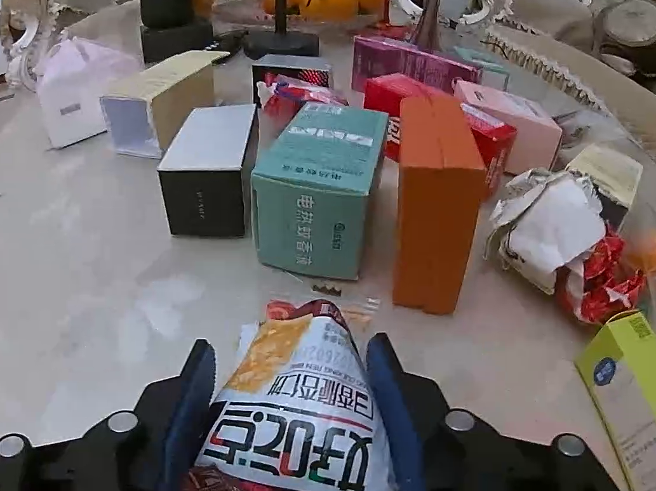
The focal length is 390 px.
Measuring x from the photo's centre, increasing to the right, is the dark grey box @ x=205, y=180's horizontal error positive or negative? negative
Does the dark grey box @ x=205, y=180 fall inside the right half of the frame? no
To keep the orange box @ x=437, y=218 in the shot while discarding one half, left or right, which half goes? left
